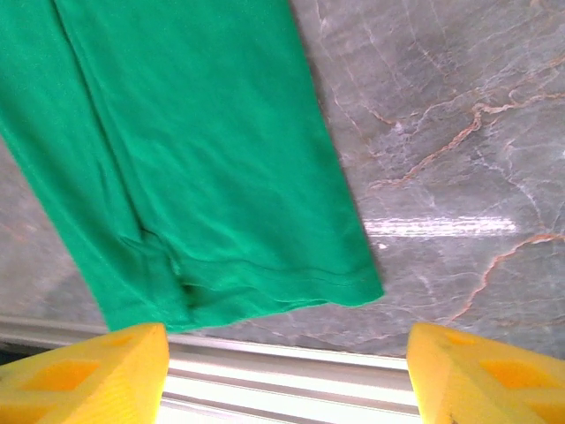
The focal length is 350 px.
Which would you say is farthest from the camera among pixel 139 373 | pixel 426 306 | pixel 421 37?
pixel 426 306

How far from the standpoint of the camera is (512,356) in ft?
0.23

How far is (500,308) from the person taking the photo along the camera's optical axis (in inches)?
6.97

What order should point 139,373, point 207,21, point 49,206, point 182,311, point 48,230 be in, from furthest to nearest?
point 48,230
point 49,206
point 182,311
point 207,21
point 139,373

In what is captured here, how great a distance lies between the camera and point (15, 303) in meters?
0.35

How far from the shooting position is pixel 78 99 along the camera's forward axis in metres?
0.21

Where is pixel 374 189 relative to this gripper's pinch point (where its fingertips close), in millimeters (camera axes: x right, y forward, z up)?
(45, 85, 45)

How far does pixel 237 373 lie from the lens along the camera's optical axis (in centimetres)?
26.5

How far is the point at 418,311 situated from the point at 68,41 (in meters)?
0.26

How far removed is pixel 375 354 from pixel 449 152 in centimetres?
13.1

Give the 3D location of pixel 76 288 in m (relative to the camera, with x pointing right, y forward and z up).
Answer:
(-0.184, 0.300, -0.070)

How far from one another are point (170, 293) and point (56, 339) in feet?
0.63

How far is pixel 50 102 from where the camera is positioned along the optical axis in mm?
220

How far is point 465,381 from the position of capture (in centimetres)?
6.5

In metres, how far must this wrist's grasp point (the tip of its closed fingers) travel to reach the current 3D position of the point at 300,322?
0.14

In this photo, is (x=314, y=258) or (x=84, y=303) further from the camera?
(x=84, y=303)

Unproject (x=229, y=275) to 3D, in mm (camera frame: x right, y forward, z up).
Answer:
(-37, 225, -43)

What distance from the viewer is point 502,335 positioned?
0.596 feet

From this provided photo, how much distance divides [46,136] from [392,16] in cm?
23.0

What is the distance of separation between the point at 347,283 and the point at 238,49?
0.432ft

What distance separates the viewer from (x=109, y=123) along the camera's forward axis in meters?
0.21

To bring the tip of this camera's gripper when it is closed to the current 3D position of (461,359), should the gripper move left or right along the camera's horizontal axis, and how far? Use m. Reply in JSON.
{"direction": "right", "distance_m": 0.035}

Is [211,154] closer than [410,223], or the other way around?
[410,223]

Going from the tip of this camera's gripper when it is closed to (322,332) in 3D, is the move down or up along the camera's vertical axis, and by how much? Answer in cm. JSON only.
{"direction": "down", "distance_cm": 4.5}

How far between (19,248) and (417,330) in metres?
0.35

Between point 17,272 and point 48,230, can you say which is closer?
point 48,230

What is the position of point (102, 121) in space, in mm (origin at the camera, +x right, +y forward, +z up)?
(-113, 212, 54)
